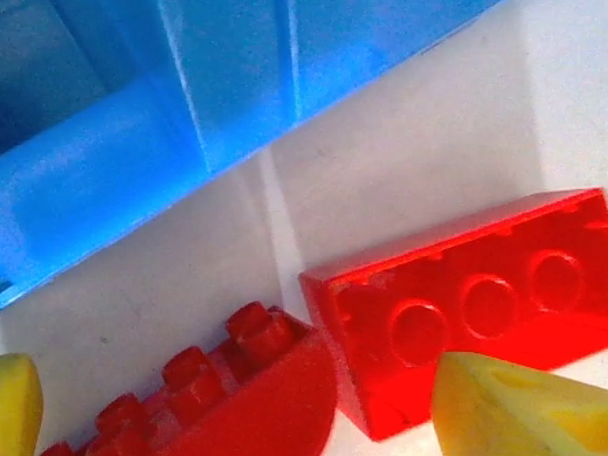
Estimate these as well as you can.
### The red brick at (x=479, y=312), left or right of the fingertips, and how much in millimeters? Digits only. Use signs: + is left.
-49

### Estimate how far from the lens the red brick at (x=479, y=312) is. Give it in millimeters. Digits only.
107

